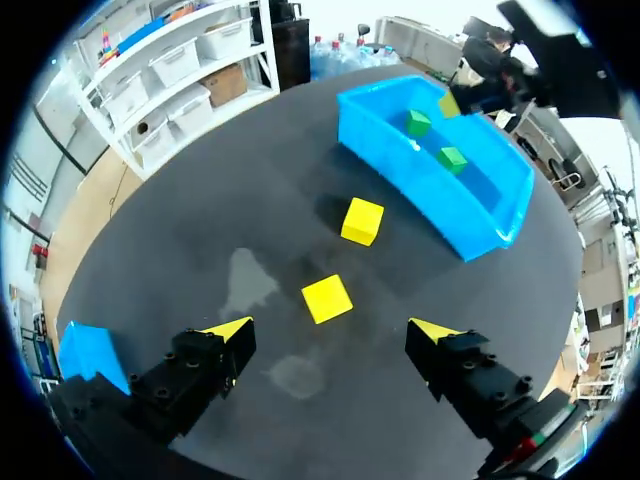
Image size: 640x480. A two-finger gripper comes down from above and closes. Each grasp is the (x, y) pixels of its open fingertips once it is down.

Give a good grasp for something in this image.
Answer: [[299, 312], [353, 288]]

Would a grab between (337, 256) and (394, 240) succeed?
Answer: No

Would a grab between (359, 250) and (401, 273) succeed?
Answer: No

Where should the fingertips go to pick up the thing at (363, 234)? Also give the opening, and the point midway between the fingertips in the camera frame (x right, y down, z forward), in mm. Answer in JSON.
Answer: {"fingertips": [[335, 217], [384, 235]], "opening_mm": 52, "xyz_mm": [30, -18, 206]}

